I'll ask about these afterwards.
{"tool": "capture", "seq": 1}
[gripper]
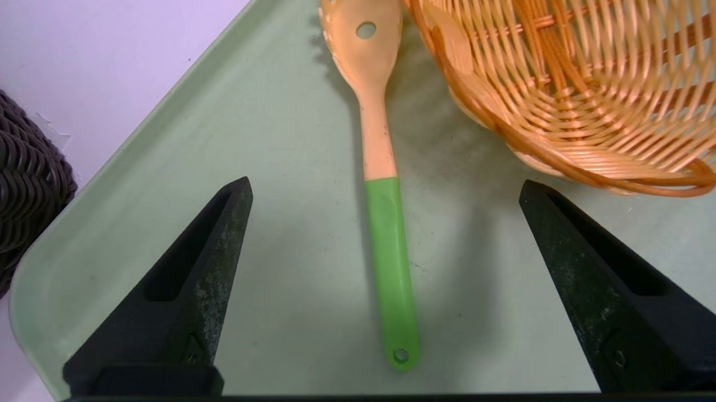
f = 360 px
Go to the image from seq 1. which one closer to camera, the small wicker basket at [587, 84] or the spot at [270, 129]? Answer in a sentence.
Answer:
Depth-wise, of the small wicker basket at [587, 84] and the spot at [270, 129], the nearer is the small wicker basket at [587, 84].
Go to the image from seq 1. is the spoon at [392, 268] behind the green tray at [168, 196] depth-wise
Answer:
No
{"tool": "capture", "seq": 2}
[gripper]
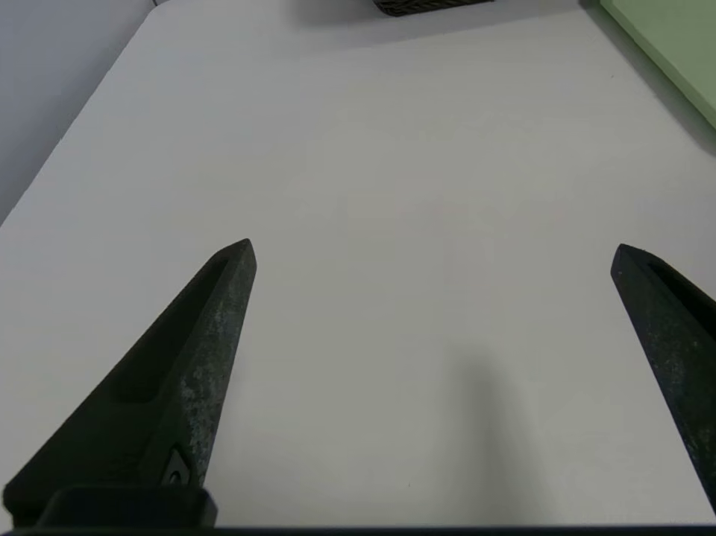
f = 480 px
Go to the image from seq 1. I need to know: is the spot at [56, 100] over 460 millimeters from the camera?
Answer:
No
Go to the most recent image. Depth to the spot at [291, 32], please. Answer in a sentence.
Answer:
The spot at [291, 32] sits 440 millimeters from the camera.
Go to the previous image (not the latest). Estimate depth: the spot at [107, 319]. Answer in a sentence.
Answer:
Seen from the camera, the spot at [107, 319] lies at a depth of 69 millimeters.
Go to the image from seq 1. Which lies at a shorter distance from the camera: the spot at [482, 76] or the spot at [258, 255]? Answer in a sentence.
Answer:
In the depth comparison of the spot at [482, 76] and the spot at [258, 255], the closer one is the spot at [482, 76].
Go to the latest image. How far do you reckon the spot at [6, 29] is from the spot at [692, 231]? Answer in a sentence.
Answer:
The straight-line distance between the spot at [6, 29] and the spot at [692, 231] is 483 millimeters.
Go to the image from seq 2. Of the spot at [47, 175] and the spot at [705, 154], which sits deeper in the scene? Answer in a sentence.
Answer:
Comparing the spot at [705, 154] and the spot at [47, 175], the more distant object is the spot at [47, 175].
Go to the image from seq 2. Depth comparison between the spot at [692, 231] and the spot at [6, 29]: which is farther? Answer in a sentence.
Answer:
Between the spot at [692, 231] and the spot at [6, 29], the object deeper in the scene is the spot at [6, 29].
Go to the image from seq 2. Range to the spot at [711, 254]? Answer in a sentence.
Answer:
The estimated depth of the spot at [711, 254] from the camera is 194 millimeters.
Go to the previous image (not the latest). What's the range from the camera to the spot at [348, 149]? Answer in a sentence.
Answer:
The image puts the spot at [348, 149] at a depth of 166 millimeters.
